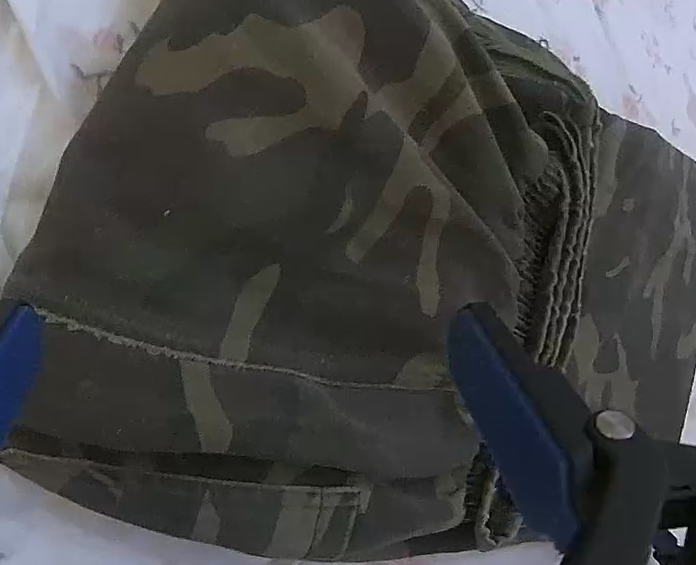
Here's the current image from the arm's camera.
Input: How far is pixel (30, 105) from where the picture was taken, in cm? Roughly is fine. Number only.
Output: 18
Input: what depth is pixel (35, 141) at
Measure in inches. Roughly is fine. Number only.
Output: 7
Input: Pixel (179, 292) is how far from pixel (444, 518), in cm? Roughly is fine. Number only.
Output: 15
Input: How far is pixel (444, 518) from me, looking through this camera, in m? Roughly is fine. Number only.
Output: 0.24
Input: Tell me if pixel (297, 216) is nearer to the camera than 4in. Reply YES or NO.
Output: NO
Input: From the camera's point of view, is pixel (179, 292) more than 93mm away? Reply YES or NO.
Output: YES
